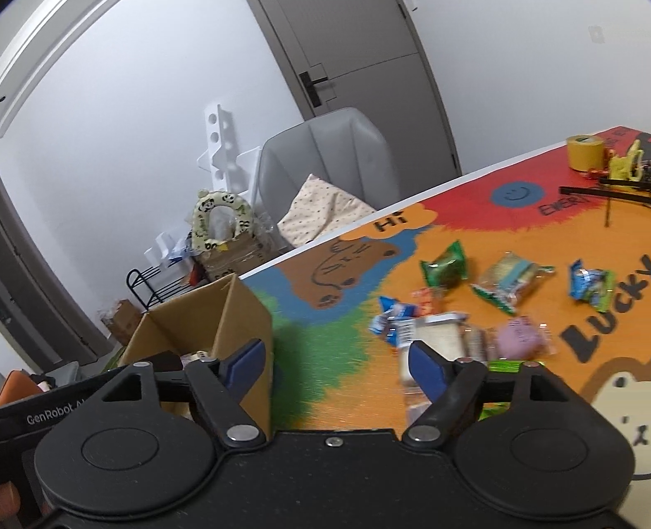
1. I'm trying to tell which is farther from the camera, the spot at pixel <197, 26> or the spot at pixel <136, 133>. Tell me briefly.
Farther: the spot at pixel <136, 133>
2. Is the spot at pixel <545, 320> at a shallower depth than the spot at pixel <440, 61>? Yes or no?
yes
3. Please tell me the depth of the spot at pixel <188, 58> as seen from the camera. Tell me briefly.
Looks like 1.46 m.
